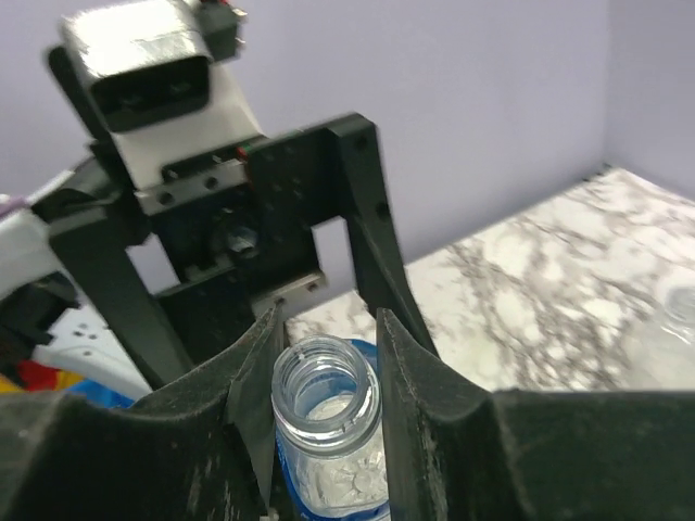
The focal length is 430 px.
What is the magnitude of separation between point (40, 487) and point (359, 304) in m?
0.742

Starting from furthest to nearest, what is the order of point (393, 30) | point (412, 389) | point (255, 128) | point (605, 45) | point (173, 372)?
point (605, 45) > point (393, 30) > point (255, 128) > point (173, 372) > point (412, 389)

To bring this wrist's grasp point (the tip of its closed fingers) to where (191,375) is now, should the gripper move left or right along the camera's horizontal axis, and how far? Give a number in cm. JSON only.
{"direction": "left", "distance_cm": 2.8}

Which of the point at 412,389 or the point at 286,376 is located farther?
the point at 286,376

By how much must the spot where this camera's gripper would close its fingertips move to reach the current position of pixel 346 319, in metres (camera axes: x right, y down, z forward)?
(-0.001, 0.080, 0.612)

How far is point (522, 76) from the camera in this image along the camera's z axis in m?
0.706

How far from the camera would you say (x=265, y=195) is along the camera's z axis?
19.7 cm

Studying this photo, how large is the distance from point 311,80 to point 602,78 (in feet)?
1.735

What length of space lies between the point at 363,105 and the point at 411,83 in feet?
0.271

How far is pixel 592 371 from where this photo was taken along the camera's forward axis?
54.0 centimetres

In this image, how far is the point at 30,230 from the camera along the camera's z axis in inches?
12.25

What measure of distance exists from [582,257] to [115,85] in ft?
2.315

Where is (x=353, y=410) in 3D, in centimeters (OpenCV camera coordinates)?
(0.1, 4.5, 13.0)

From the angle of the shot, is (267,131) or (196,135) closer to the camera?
(196,135)

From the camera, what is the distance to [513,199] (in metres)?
0.840

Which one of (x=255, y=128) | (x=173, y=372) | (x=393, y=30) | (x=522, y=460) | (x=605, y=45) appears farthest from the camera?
(x=605, y=45)

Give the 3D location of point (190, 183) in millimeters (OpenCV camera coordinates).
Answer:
(-70, -35, 185)

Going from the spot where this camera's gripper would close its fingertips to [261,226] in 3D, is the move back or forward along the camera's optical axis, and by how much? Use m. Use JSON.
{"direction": "forward", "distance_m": 0.059}

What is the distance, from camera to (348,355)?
0.140 m

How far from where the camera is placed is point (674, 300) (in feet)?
1.172

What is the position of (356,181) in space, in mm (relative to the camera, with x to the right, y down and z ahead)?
(3, -38, 195)

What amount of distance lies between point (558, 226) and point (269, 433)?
0.756m

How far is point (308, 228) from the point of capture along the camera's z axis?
217 millimetres

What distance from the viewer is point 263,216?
20.1 cm

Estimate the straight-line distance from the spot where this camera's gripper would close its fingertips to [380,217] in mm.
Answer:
70

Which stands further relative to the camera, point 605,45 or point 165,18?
point 605,45

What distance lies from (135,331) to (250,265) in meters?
0.068
